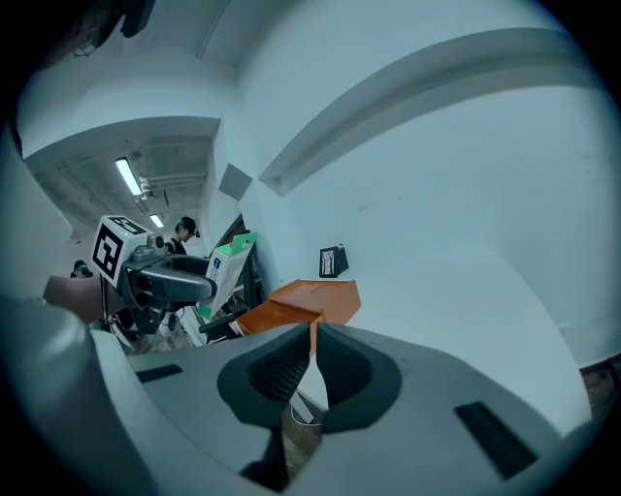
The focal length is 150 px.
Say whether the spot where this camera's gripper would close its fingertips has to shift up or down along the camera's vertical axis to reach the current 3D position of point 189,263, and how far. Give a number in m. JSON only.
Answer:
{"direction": "up", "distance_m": 0.030}

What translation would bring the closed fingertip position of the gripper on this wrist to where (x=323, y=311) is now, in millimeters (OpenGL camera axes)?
(33, -80, -195)

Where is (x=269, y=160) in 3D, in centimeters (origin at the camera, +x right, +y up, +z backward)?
(-28.0, 59.5, -86.9)

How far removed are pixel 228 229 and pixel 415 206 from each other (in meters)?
2.29

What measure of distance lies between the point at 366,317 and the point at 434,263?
1.321ft

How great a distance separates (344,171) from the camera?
2.332 feet

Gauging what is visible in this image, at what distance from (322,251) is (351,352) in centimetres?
75.8

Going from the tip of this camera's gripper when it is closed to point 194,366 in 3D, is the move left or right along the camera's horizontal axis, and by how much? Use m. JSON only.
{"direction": "left", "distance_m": 0.042}

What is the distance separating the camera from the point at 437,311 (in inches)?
10.22

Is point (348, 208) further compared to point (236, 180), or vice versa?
point (236, 180)

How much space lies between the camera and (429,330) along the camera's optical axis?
220mm

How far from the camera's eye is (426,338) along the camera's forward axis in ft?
0.68

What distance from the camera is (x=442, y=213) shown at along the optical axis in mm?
449

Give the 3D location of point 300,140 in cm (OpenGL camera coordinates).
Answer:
(-6.3, 61.7, -71.9)

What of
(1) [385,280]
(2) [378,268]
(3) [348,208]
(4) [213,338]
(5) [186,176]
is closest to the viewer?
(1) [385,280]

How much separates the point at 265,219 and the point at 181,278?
0.95 metres

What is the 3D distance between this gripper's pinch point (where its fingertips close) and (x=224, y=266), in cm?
11.7

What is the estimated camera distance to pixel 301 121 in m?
0.61

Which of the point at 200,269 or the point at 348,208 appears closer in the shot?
the point at 200,269

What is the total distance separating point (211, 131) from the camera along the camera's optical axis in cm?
103.9

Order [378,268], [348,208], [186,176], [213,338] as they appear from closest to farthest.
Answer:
[378,268]
[348,208]
[213,338]
[186,176]

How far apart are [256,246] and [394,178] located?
1111mm

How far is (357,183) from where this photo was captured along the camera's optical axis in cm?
68.1

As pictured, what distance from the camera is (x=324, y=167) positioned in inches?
31.15

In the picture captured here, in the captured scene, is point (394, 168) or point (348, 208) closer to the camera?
point (394, 168)

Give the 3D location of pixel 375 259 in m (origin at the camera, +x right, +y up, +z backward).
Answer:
(0.320, -0.047, -0.707)

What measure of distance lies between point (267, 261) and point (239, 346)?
1130 millimetres
